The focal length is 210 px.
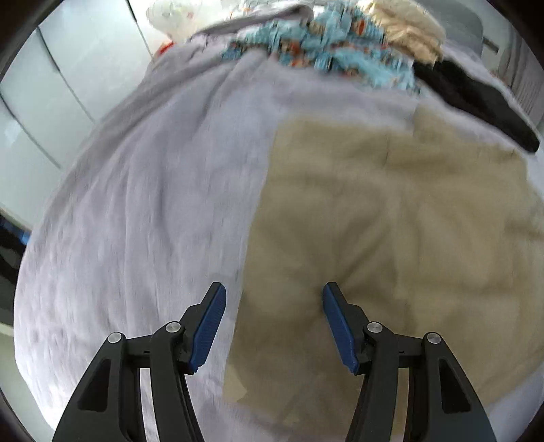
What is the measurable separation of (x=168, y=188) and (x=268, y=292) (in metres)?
0.181

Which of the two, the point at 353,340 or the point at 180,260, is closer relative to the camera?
the point at 353,340

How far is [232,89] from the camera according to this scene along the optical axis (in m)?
0.332

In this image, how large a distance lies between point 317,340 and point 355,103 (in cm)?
31.9

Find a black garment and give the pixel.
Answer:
(476, 99)

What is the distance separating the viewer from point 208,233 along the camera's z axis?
20.1 centimetres

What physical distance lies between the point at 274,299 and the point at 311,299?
0.027 meters

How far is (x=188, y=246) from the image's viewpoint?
19.6 cm

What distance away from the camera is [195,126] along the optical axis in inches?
11.31

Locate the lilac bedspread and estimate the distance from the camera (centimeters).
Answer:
(153, 211), 21.6 centimeters

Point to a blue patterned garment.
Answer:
(323,51)

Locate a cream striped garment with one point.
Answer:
(408,37)

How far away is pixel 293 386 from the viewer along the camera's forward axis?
0.123m

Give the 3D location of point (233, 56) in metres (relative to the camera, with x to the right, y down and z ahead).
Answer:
(-0.115, -0.497, 0.427)

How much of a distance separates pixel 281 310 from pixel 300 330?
0.069 ft

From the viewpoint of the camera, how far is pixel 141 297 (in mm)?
180

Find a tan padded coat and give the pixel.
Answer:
(391, 231)

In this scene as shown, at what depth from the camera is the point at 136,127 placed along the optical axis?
1.002ft

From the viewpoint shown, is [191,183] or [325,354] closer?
[325,354]

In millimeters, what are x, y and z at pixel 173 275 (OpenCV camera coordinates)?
(-98, 42, 186)

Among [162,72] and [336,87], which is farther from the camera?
[162,72]

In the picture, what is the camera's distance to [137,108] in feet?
1.046
